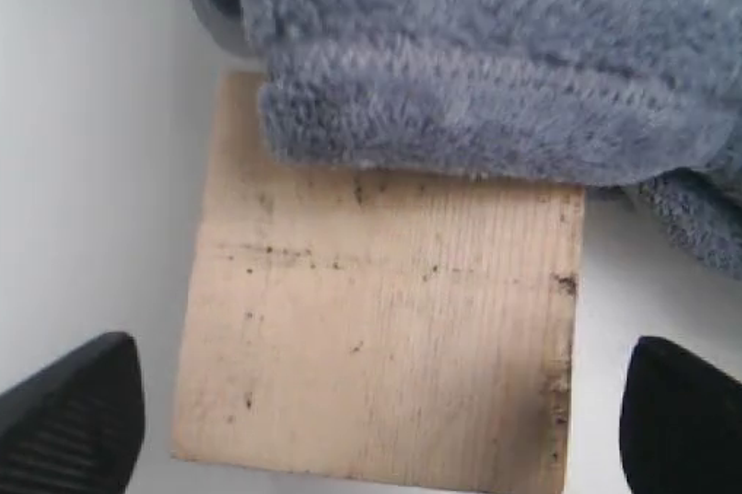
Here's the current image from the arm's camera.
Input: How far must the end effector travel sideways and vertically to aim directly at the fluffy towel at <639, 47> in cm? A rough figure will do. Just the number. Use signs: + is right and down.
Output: [5, -6]
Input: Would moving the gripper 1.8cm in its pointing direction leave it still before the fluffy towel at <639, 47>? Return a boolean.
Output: True
